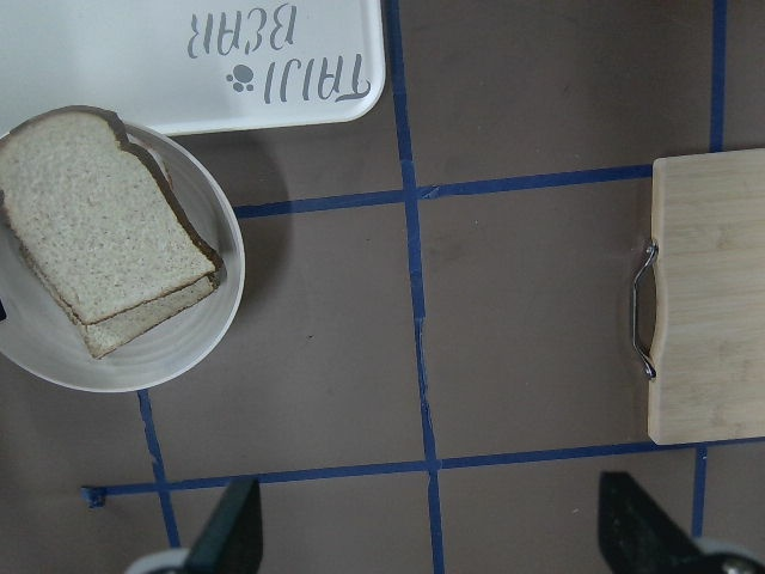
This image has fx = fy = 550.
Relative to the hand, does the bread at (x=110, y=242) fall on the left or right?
left
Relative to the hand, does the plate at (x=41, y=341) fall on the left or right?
left
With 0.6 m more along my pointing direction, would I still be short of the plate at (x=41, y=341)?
no
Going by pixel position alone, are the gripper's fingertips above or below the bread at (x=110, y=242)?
below
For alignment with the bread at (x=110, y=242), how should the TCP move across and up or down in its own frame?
18.8 cm to the left, 6.9 cm up
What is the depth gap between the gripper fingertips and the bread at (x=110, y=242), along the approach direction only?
20.0 cm
